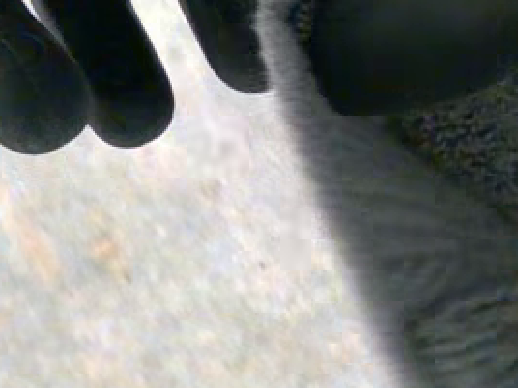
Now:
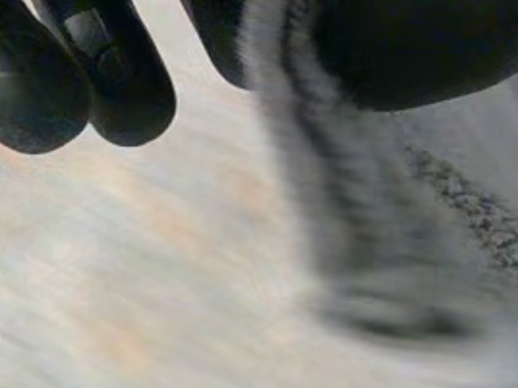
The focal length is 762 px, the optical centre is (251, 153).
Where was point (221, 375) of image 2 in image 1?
[37, 386]
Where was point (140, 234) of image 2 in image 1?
[12, 258]
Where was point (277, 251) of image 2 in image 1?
[112, 303]
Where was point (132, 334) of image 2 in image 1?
out of view
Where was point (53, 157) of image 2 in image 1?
out of view
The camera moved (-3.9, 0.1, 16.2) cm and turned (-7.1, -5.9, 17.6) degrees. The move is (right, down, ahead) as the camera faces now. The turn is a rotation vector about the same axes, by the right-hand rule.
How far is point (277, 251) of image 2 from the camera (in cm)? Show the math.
Same point in image 1: (112, 303)
Lens distortion: small
Without the rotation = (112, 303) rotated by (7.1, 5.9, -17.6) degrees = (229, 229)
Shift in x = 229 - 277 = -48 px
Pixels from centre = 229 - 251 = -22 px
Depth = (focal length × move right - pixels from centre × move ahead) / shift = (762 × (-3.9) - (-22) × 16.2) / (-48) = (-2971.8 - (-356.4)) / (-48) = -2615.4 / (-48) = 54.5 cm
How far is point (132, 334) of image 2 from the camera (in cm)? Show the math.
Same point in image 1: out of view, so can't triangulate
Depth by eye ≈ 54.5 cm
